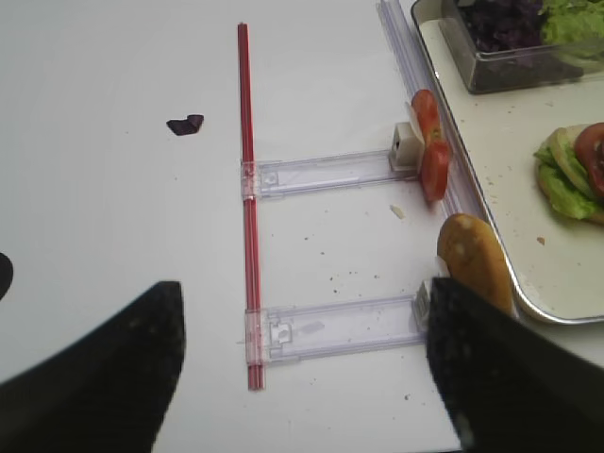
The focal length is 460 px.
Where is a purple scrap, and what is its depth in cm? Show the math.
Pixel: (186, 124)
Edge pixels: (170, 130), (202, 121)
Size in the image = √((202 − 170)² + (130 − 121)²) = 33 px
Actual size ≈ 3.3 cm
Distance from the camera = focal length × actual size / size in the image = 460 × 3.3 / 33 = 46.0 cm
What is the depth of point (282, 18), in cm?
53.8
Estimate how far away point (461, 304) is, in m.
0.099
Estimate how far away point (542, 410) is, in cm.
6.7
